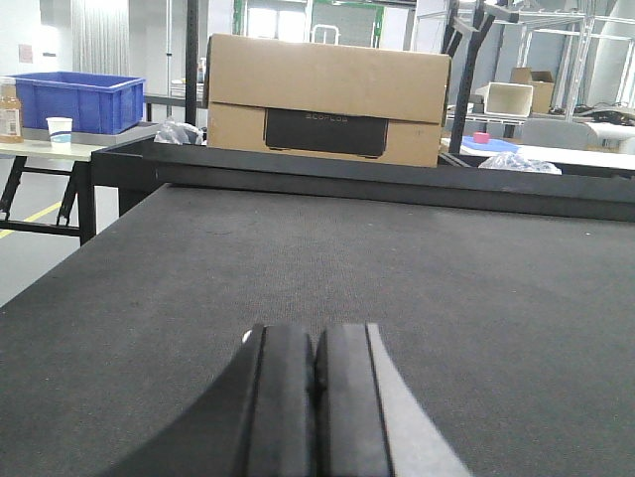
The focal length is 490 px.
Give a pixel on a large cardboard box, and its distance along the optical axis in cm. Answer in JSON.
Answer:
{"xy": [327, 97], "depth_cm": 92.5}

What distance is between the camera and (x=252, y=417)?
7.9 cm

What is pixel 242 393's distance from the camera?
8.4 cm

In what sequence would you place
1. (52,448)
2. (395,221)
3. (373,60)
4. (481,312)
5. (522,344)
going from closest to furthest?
(52,448) < (522,344) < (481,312) < (395,221) < (373,60)

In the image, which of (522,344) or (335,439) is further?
(522,344)

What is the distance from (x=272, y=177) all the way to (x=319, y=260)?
1.136 ft

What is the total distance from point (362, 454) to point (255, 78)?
2.952 feet

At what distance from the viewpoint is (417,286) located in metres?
0.569

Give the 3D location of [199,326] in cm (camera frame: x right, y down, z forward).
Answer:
(-9.7, 10.0, 44.9)

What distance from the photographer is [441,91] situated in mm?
938

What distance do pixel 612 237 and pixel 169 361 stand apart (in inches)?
30.30

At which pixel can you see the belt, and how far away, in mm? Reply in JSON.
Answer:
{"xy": [397, 258], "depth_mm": 654}

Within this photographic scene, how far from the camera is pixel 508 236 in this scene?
2.612 ft

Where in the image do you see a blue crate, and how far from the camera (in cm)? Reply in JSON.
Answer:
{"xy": [82, 99], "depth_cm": 140.5}

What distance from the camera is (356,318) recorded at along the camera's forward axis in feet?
1.590

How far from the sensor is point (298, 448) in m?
0.073

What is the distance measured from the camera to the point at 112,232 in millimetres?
695

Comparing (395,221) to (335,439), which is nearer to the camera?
(335,439)

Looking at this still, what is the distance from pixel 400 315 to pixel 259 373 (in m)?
0.427

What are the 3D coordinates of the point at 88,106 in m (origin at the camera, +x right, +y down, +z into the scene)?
(-0.620, -0.314, 1.410)
